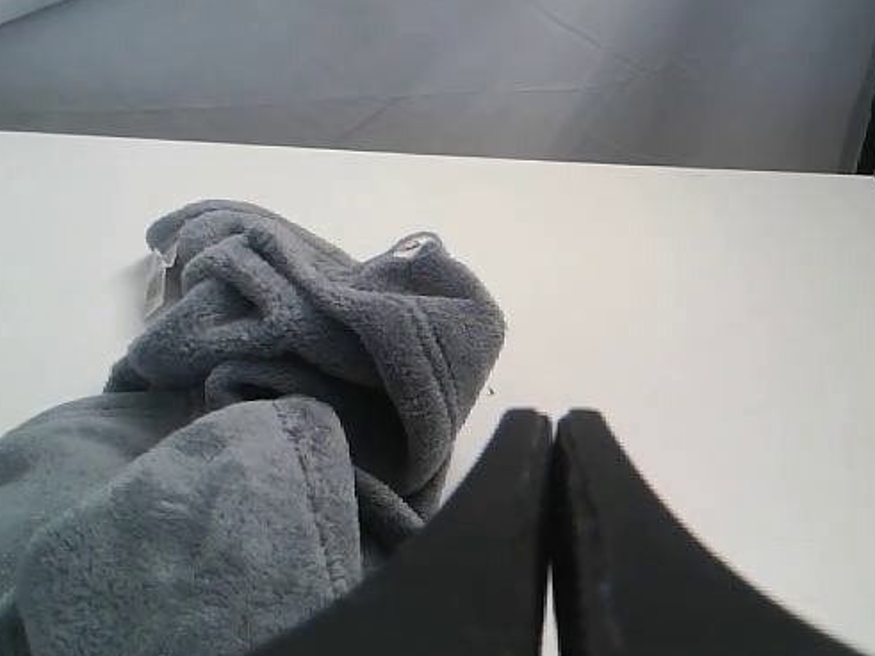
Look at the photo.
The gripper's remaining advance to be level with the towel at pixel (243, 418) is one hundred three millimetres.
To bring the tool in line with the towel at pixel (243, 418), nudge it left.
